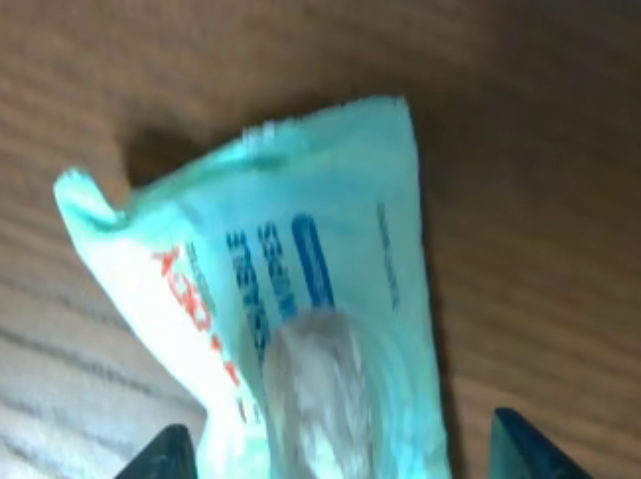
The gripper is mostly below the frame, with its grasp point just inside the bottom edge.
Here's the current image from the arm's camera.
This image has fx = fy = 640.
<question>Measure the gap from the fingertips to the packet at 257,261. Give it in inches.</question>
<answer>1.7</answer>
